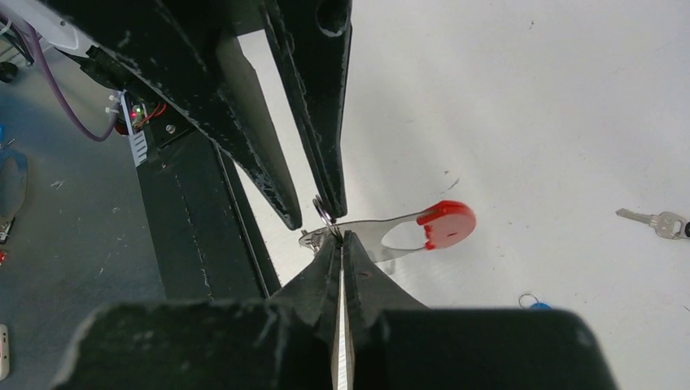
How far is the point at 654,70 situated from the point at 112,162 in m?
0.72

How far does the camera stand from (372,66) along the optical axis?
46.1cm

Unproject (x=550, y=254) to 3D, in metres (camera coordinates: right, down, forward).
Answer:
(0.205, 0.057, 0.349)

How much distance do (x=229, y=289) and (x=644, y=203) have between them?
462 mm

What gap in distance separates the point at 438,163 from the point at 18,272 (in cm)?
66.2

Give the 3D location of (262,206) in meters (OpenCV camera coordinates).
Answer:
(-0.108, 0.011, 0.454)

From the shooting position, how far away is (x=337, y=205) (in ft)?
0.43

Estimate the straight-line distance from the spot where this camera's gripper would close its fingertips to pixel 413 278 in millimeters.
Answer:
253

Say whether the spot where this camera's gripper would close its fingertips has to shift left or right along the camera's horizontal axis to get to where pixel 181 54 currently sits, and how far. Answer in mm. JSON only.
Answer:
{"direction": "left", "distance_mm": 37}

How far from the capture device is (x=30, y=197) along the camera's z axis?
1.923ft

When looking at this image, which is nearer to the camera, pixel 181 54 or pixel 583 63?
pixel 181 54

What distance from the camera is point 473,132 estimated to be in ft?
1.32

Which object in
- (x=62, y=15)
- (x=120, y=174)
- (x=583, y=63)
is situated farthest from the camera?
(x=120, y=174)

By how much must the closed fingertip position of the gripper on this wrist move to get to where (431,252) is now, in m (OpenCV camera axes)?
(0.095, 0.041, 0.232)

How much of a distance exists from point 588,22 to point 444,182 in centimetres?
24.6

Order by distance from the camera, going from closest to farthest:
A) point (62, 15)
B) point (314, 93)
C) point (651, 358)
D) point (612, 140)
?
point (62, 15), point (314, 93), point (651, 358), point (612, 140)

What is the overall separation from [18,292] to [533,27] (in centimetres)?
82.0

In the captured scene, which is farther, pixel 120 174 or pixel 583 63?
pixel 120 174

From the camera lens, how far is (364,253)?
11.6cm

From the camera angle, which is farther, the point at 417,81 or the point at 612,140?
the point at 417,81

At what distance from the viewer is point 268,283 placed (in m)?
0.43

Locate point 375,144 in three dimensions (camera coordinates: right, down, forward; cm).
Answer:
(3.7, -6.6, 43.1)

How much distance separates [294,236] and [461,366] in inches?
16.05

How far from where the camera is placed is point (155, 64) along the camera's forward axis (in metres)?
0.08

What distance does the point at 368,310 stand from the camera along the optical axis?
2.78 inches

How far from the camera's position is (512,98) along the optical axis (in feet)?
1.31

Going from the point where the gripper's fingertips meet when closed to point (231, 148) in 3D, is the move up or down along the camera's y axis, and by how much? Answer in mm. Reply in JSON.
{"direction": "up", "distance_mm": 33}
